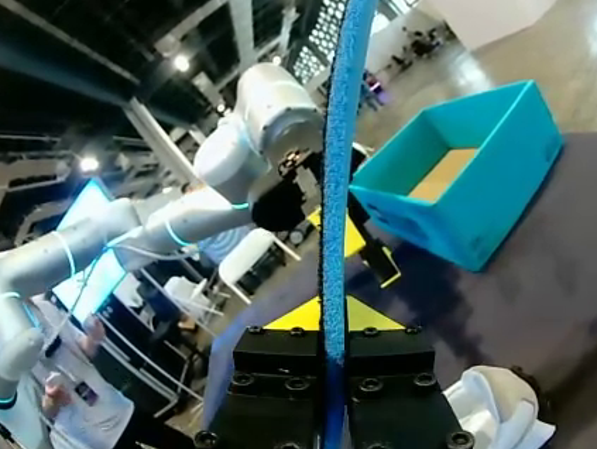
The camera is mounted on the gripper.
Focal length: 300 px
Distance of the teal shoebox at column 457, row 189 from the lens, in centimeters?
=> 32.8 cm from the camera.
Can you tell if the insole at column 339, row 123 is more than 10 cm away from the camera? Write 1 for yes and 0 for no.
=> 0
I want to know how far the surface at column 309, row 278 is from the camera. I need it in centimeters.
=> Roughly 78.6 cm from the viewpoint.
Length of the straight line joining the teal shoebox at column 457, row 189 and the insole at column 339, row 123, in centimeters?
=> It comes to 31.8 cm.
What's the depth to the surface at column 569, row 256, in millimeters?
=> It's roughly 244 mm from the lens.
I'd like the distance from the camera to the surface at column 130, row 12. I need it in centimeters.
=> 364.0 cm.
